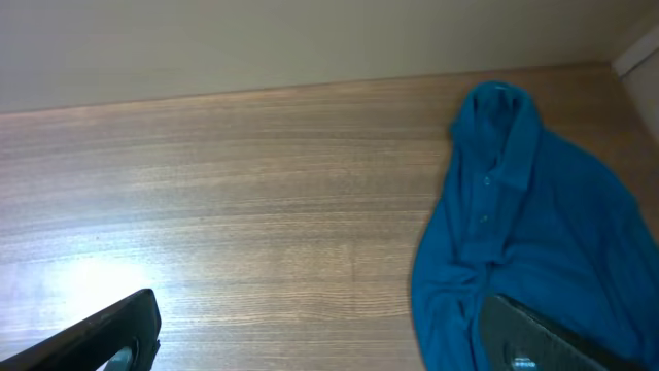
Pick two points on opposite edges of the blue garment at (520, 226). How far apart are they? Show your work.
Actual size ≈ 29.5 cm
Edge pixels: (427, 226), (646, 226)
Size in pixels = 646 - 427 = 219 px
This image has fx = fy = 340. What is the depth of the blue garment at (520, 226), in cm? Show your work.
Depth = focal length · actual size / size in pixels = 340 · 29.5 / 219 = 45.8 cm
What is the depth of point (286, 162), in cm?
52.9
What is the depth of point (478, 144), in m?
0.50
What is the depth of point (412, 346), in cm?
41.3
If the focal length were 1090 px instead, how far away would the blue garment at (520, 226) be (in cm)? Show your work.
Depth = focal length · actual size / size in pixels = 1090 · 29.5 / 219 = 146.8 cm
